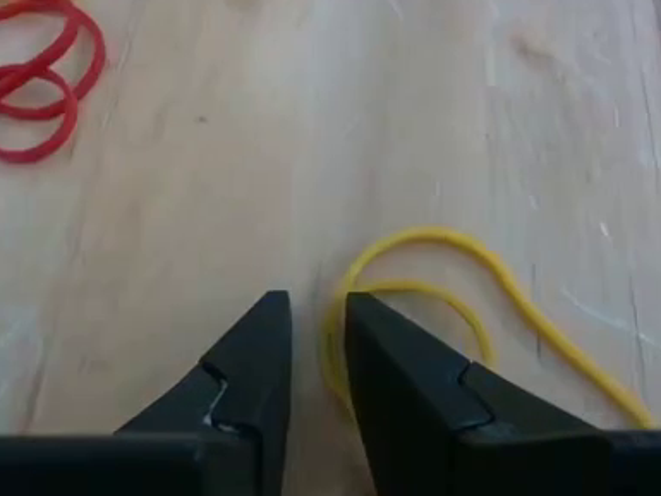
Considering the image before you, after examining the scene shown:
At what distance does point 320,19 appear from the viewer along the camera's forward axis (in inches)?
5.49

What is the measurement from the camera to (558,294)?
0.388 ft

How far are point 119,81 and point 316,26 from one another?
1.99 inches

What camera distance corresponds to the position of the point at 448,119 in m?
0.131

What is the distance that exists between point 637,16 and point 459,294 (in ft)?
0.297

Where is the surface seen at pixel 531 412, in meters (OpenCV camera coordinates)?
(0.023, 0.019, 0.067)

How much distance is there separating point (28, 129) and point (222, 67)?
4.8 centimetres

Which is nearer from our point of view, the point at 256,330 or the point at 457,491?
the point at 457,491

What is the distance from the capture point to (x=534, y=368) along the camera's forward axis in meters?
0.113

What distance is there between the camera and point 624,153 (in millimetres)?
132

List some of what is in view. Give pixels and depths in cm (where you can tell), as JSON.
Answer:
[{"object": "table", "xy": [452, 76], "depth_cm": 13.6}, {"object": "yellow rubber band", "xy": [514, 290]}]

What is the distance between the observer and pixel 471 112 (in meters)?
0.132

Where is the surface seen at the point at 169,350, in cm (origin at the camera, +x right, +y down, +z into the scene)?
(-3.2, 2.0, 10.8)

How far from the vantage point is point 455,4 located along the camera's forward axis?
14.4 centimetres

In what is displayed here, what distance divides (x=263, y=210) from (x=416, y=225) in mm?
33

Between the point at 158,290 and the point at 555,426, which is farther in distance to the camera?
the point at 158,290

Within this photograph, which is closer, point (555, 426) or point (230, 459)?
point (230, 459)

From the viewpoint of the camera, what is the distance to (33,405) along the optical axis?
10.2 centimetres
